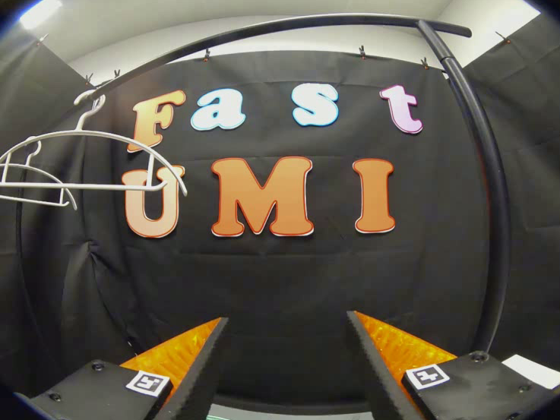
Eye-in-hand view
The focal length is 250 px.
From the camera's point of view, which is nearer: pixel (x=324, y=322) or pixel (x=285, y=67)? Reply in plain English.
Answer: When pixel (x=324, y=322) and pixel (x=285, y=67) are compared by distance to the camera, the closer is pixel (x=324, y=322).
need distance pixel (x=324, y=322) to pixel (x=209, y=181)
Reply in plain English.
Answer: Between pixel (x=324, y=322) and pixel (x=209, y=181), the distance is 759 mm.
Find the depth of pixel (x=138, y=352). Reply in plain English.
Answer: From the viewpoint of this photo, pixel (x=138, y=352) is 922 mm away.
